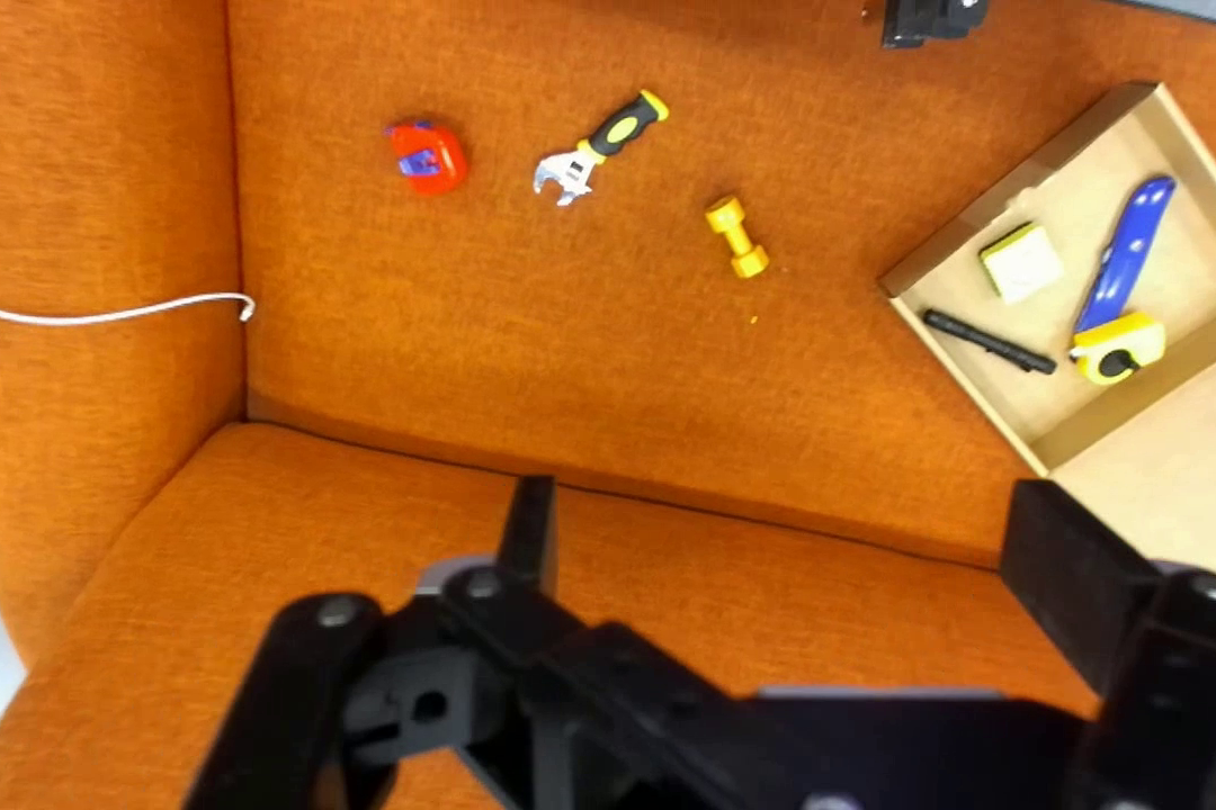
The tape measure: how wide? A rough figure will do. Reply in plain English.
For the tape measure, the width is 5 centimeters.
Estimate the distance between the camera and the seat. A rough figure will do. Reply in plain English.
In this image, the depth of the seat is roughly 82 centimeters.
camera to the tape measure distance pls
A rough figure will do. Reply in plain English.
Relative to the camera, the tape measure sits at a depth of 72 centimeters.
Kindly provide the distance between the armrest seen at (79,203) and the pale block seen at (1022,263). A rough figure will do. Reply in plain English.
The distance from the armrest to the pale block is 79 centimeters.
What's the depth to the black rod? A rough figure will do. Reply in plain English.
The black rod lies at roughly 75 centimeters from the camera.
